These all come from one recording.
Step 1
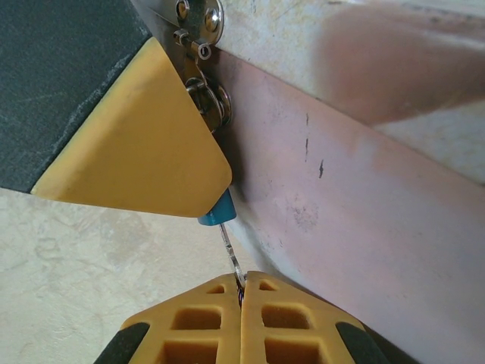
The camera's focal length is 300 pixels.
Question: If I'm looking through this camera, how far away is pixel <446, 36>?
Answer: 3.3 cm

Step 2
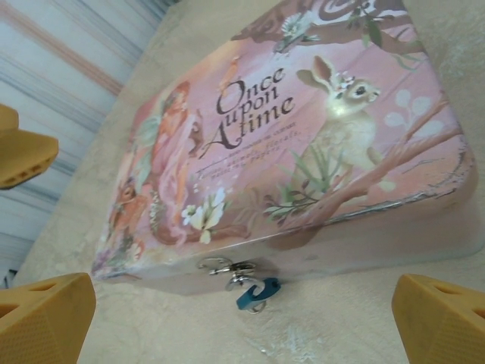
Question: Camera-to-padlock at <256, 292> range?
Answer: 18.8 cm

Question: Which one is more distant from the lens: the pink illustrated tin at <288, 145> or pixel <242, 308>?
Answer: pixel <242, 308>

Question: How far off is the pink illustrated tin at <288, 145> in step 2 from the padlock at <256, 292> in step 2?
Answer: 9.8 cm

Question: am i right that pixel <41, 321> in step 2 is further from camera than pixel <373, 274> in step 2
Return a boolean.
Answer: false

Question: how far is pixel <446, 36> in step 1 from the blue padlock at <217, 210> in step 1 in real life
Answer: 6.4 cm

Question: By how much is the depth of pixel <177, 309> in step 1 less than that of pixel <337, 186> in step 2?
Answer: 5.1 cm

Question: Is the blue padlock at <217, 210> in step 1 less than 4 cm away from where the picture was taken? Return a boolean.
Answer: false

